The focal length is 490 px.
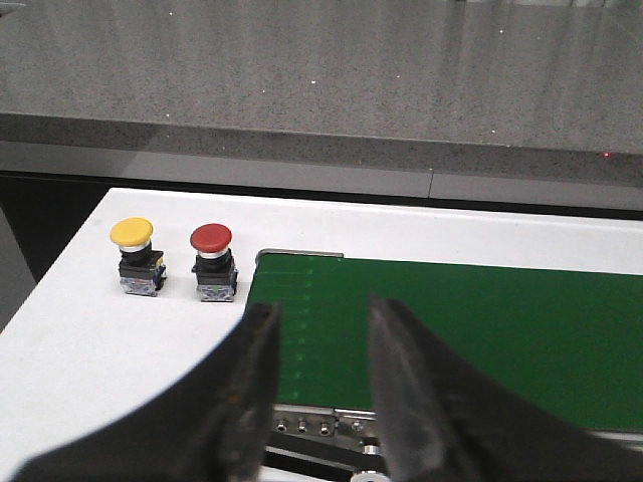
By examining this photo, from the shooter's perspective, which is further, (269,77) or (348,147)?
(269,77)

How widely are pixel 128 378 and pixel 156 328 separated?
0.055 meters

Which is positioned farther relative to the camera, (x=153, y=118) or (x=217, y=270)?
(x=153, y=118)

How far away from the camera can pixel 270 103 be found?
2.139ft

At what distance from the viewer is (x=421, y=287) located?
1.399 ft

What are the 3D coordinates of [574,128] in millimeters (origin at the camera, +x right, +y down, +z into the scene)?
(309, -114, 614)

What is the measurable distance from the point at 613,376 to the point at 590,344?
0.028m

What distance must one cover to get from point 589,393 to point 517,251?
0.243m

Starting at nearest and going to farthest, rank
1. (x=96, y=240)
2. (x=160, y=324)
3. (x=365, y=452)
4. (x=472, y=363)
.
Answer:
(x=472, y=363) < (x=365, y=452) < (x=160, y=324) < (x=96, y=240)

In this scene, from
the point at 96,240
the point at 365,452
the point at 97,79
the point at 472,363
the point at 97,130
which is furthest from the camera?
the point at 97,79

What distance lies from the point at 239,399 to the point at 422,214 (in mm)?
545

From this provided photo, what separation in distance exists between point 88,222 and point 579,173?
1.928 feet

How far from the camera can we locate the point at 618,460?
0.050 m

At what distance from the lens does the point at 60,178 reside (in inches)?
26.59

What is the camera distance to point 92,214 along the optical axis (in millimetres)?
616

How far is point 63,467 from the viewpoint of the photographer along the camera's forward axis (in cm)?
5.6

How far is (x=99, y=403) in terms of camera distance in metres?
0.411

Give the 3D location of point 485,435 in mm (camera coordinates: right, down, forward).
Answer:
(22, 29, 68)

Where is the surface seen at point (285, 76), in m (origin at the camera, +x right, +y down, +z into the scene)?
(-0.054, -0.211, 0.730)

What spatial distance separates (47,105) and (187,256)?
0.280 m

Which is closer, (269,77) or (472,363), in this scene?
(472,363)

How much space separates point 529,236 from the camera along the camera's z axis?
594mm

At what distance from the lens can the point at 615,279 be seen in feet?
1.433
